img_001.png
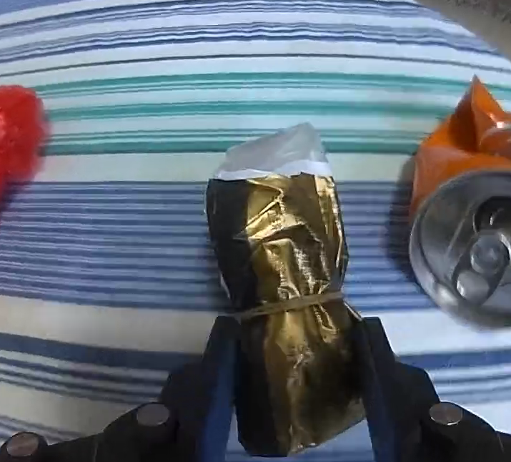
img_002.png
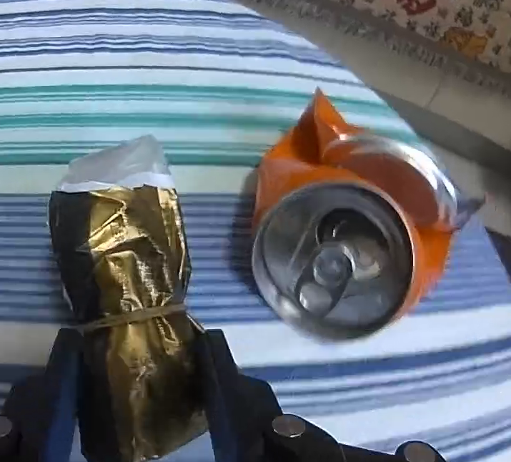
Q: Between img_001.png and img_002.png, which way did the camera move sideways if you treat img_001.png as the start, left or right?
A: Right.
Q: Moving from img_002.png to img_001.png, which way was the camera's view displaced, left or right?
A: Left.
